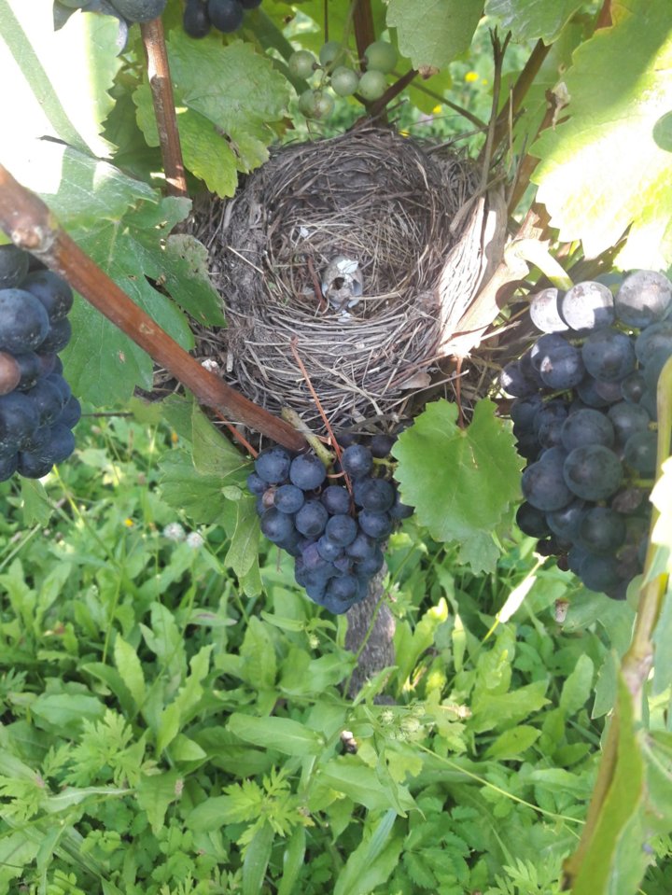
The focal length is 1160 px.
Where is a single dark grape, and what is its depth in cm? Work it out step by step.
Position in the image: (593, 472)
Opposite edges: (565, 461), (620, 483)
Size in pixels = √((620 − 565)² + (483 − 461)²) = 59 px
Real size ≈ 1.9 cm
Distance = focal length × real size / size in pixels = 1160 × 1.9 / 59 = 37.4 cm
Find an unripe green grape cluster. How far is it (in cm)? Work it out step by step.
Position in the image: (341, 76)
Opposite edges: (294, 76), (396, 61)
Size in pixels = √((396 − 294)² + (76 − 61)²) = 103 px
Real size ≈ 4.9 cm
Distance = focal length × real size / size in pixels = 1160 × 4.9 / 103 = 55.2 cm
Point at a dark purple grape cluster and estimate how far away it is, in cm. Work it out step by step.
Position in the image: (329, 517)
Opposite edges: (307, 454), (357, 601)
Size in pixels = √((357 − 307)² + (601 − 454)²) = 155 px
Real size ≈ 6.5 cm
Distance = focal length × real size / size in pixels = 1160 × 6.5 / 155 = 48.6 cm
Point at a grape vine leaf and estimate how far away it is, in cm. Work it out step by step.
Position in the image: (459, 475)
Opposite edges: (442, 400), (482, 566)
Size in pixels = √((482 − 442)² + (566 − 400)²) = 171 px
Real size ≈ 6.7 cm
Distance = focal length × real size / size in pixels = 1160 × 6.7 / 171 = 45.5 cm
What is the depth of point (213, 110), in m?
0.51
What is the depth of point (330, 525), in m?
0.48
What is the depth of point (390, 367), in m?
0.52
